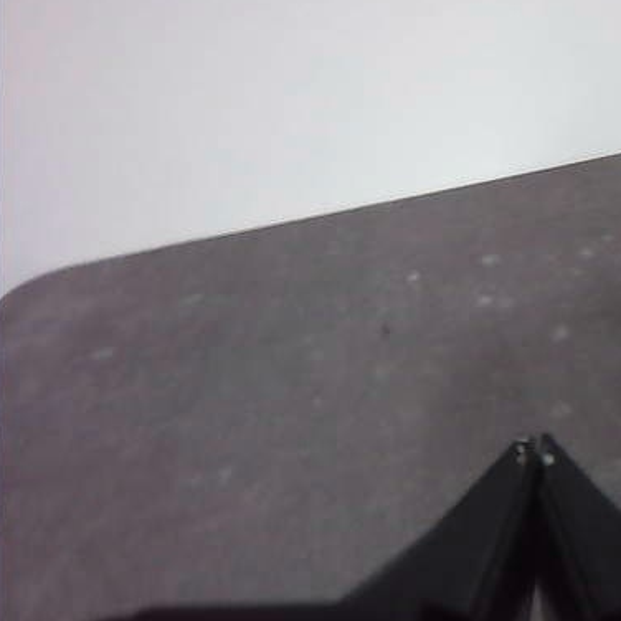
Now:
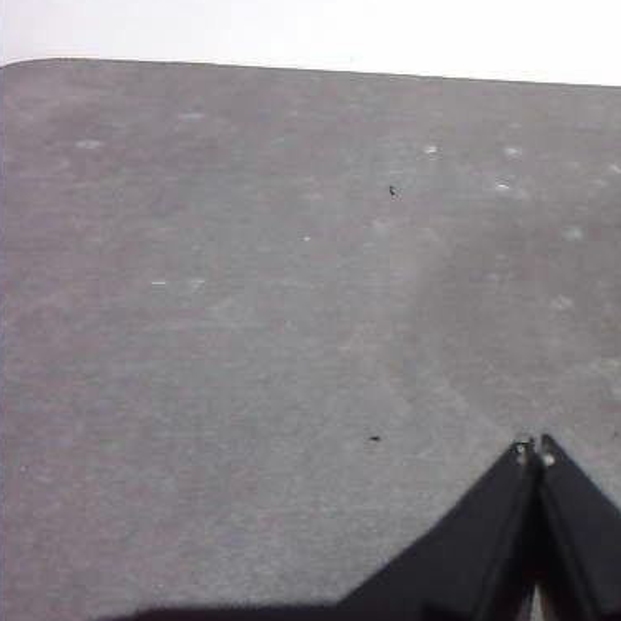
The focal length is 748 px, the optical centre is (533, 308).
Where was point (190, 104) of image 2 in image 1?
[187, 287]
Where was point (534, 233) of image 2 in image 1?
[523, 342]
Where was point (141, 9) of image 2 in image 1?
[124, 206]
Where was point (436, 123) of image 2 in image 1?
[414, 247]
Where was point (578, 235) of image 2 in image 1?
[564, 333]
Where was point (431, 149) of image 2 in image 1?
[414, 277]
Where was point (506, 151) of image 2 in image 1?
[483, 260]
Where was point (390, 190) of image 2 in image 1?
[384, 330]
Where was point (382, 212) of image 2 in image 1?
[380, 355]
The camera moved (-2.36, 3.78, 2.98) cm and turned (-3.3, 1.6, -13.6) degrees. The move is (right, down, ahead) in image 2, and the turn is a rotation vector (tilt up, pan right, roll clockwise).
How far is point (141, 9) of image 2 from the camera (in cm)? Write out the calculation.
Same point in image 1: (124, 206)
Lens distortion: small
With the camera's turn undone = (124, 206) rotated by (3.3, -1.6, 13.6) degrees = (133, 61)
Parallax in y = 61 - 9 = 52 px
Pixels from centre = 61 - 308 = -247 px
Depth = (focal length * move down - pixels from centre * move ahead) / parallax = (748 * 3.78 - (-247) * 2.98) / 52 = (2827.44 - (-736.06)) / 52 = 3563.5 / 52 = 68.5 cm
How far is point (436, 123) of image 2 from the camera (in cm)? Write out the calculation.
Same point in image 1: (414, 247)
Lens distortion: small
With the camera's turn undone = (414, 247) rotated by (3.3, -1.6, 13.6) degrees = (415, 174)
Parallax in y = 174 - 123 = 51 px
Pixels from centre = 174 - 308 = -134 px
Depth = (focal length * move down - pixels from centre * move ahead) / parallax = (748 * 3.78 - (-134) * 2.98) / 51 = (2827.44 - (-399.32)) / 51 = 3226.76 / 51 = 63.3 cm
